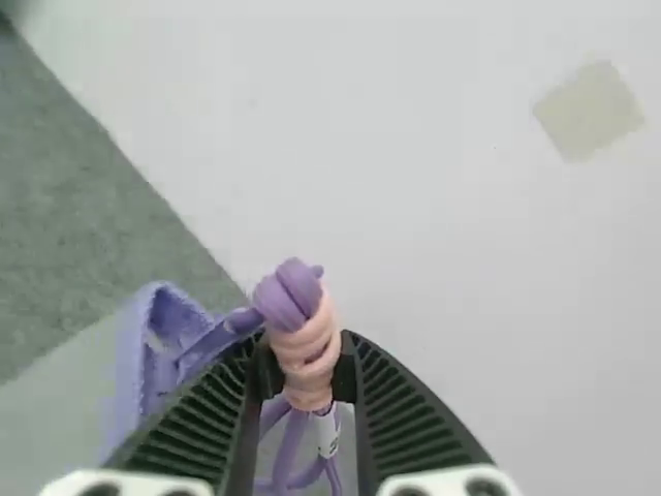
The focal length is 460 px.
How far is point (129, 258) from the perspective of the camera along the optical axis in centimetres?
43.8

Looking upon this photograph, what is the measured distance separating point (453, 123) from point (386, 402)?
0.330 m

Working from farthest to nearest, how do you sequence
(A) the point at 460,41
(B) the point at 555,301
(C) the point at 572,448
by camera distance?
(C) the point at 572,448
(B) the point at 555,301
(A) the point at 460,41

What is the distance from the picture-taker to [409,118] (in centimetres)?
39.4

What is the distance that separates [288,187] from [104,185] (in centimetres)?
18.5

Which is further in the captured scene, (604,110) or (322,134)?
(322,134)

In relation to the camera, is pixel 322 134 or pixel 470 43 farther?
pixel 322 134

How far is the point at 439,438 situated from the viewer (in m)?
0.086

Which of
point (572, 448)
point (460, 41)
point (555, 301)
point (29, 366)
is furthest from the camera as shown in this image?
point (572, 448)

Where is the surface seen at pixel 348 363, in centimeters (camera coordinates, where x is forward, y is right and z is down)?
(11.7, 0.2, 2.9)

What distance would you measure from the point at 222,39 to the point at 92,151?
184mm

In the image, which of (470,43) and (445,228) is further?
(445,228)

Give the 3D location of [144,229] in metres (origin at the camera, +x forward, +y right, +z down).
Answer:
(0.469, -0.197, -0.019)

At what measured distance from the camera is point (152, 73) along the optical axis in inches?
17.76

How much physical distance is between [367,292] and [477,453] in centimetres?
39.0

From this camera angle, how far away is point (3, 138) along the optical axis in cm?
41.5

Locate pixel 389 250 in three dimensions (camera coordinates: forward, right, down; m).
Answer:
(0.447, 0.047, 0.002)

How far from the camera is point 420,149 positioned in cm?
40.1

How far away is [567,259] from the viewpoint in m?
0.403

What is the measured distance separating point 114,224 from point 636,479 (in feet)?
1.882

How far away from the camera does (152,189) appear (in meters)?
0.508

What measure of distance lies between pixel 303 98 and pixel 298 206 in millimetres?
101

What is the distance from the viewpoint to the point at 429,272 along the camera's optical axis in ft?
1.456
